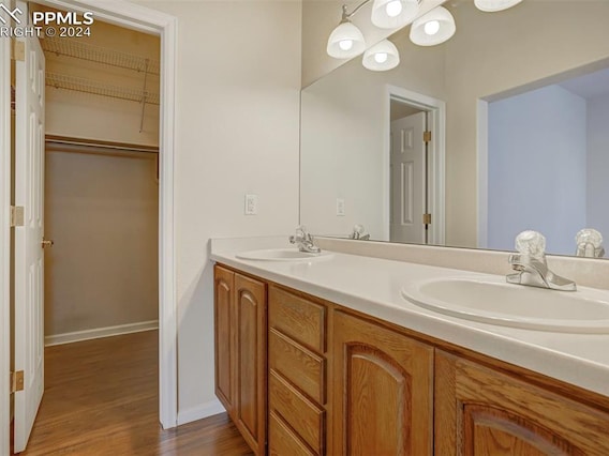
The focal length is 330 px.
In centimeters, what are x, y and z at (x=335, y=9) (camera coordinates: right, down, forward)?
(17, -123, 186)

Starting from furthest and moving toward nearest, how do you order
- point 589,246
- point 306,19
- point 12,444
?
1. point 306,19
2. point 12,444
3. point 589,246

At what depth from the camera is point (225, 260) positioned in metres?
1.58

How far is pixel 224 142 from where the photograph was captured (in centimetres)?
184

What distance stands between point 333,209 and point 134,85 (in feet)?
6.92

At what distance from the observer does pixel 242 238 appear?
74.1 inches

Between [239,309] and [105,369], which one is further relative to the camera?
[105,369]

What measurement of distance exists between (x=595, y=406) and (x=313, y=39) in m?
2.14

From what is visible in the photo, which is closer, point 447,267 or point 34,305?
point 447,267

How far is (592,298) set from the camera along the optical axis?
0.75 m

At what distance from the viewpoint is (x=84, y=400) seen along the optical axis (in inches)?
74.3

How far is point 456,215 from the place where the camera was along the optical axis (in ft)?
4.21

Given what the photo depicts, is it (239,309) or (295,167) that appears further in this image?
(295,167)

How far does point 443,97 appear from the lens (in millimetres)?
1319

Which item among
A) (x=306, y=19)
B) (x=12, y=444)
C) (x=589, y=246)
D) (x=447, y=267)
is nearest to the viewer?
(x=589, y=246)

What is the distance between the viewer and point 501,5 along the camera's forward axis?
113 centimetres

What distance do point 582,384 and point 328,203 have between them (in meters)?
1.60

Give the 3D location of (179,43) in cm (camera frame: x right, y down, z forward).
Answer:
(-64, -95, 170)

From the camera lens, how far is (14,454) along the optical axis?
1.46m

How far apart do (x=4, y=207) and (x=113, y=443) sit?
1152 mm

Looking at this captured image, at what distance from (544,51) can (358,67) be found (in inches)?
35.2

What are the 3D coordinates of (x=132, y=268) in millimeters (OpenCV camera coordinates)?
(-1596, 372, 3069)

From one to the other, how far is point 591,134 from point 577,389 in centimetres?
84
